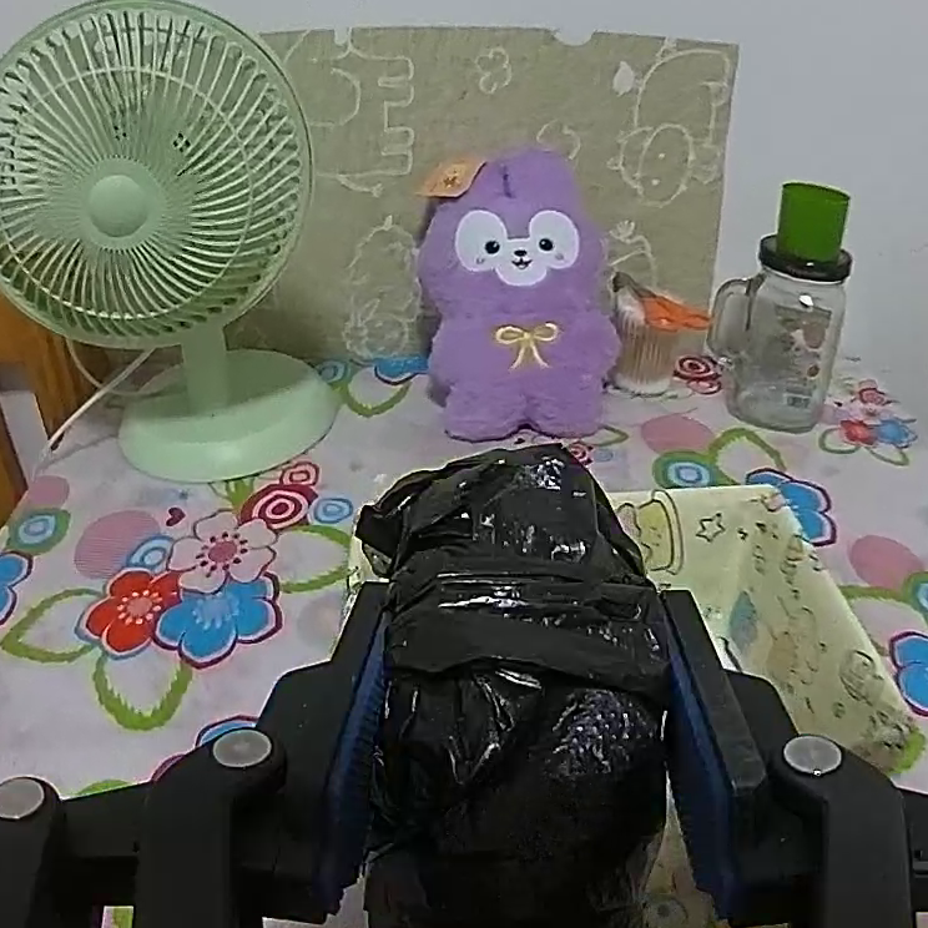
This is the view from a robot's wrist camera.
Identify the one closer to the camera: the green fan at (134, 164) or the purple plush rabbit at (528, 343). That would be the green fan.
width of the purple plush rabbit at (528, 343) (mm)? Best guess: 122 millimetres.
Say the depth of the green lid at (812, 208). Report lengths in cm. The depth is 50.5 centimetres.
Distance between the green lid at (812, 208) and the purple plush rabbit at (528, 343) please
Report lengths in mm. It's about 226 millimetres.
